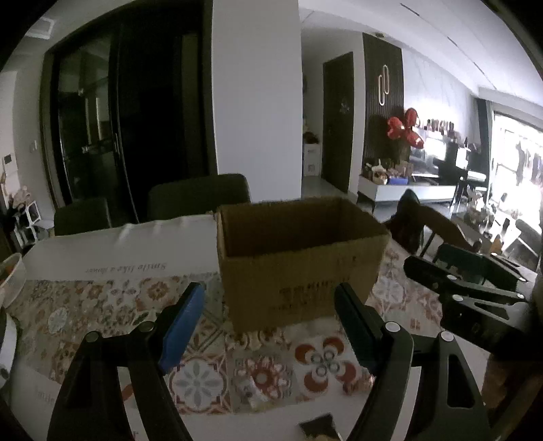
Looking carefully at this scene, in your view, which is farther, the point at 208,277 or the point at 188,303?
the point at 208,277

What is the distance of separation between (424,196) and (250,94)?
2608mm

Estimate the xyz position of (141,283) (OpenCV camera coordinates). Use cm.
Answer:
(-27.6, 11.4, 38.2)

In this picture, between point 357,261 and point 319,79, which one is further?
point 319,79

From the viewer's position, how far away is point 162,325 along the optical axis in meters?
0.072

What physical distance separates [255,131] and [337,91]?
2.201 meters

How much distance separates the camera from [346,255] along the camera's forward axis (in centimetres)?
24.6

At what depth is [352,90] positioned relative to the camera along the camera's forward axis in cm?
214.8

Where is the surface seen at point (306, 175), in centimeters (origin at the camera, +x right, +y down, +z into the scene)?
(66.2, -97.3, 355.8)

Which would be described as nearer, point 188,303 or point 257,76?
point 188,303

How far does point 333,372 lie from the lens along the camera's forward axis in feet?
0.753

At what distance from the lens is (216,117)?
1.144 metres

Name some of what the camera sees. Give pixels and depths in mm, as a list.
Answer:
- bench (112, 305): 319 mm
- open brown cardboard box (299, 257): 232 mm

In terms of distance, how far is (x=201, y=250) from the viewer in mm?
490

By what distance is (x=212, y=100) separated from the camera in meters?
1.085

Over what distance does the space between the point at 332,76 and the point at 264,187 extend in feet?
8.307

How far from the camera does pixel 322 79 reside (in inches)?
107.97

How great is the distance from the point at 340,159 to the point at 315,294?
299.3 cm
